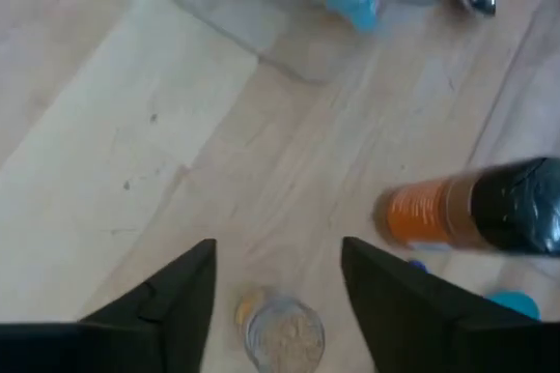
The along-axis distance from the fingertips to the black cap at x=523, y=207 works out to 2.9 cm.
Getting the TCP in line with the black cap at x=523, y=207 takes 10.3 cm right and 0.2 cm up.
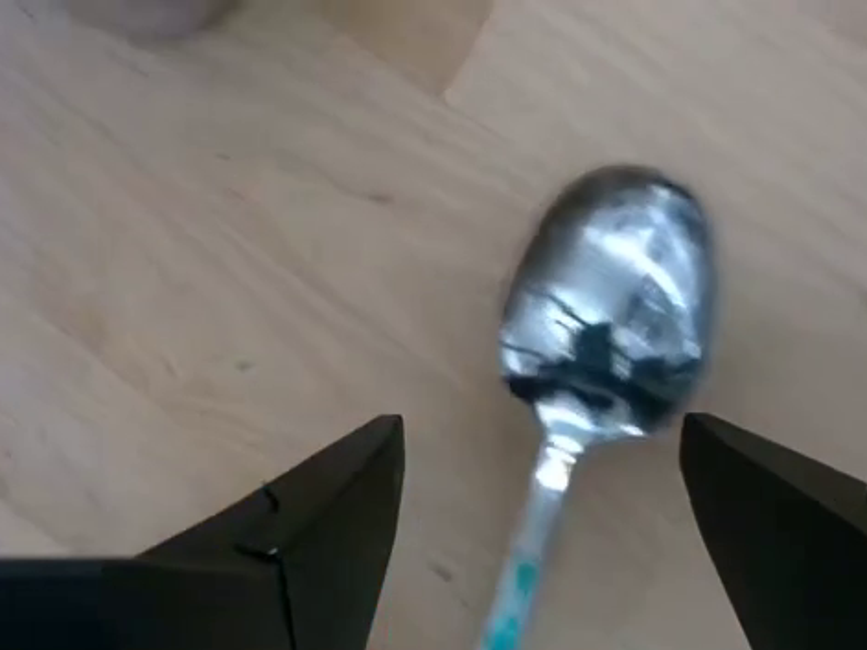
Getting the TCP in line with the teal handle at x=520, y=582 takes 0.3 cm left and 3.5 cm down.
